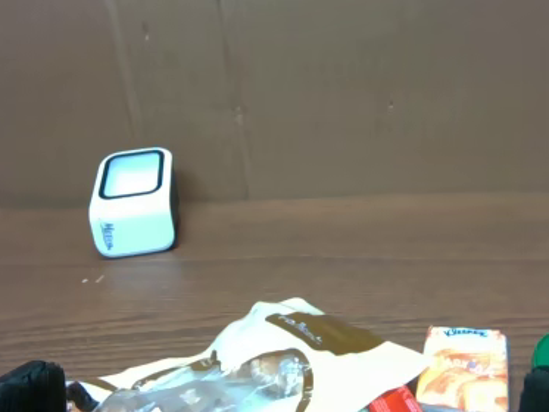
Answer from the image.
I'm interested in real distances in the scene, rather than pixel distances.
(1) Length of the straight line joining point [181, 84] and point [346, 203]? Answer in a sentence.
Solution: It's about 25.8 centimetres.
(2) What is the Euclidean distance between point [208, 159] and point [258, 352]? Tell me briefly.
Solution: approx 36.3 centimetres
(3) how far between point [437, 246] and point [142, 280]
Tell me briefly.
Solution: Roughly 30.6 centimetres.
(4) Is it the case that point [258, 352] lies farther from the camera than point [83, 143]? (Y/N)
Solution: N.
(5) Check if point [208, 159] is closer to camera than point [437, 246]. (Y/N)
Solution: N.
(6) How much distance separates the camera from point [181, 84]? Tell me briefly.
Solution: About 61.2 centimetres.
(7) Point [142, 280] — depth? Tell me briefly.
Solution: Roughly 49.6 centimetres.
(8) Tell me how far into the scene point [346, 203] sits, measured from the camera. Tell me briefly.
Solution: Roughly 60.5 centimetres from the viewpoint.
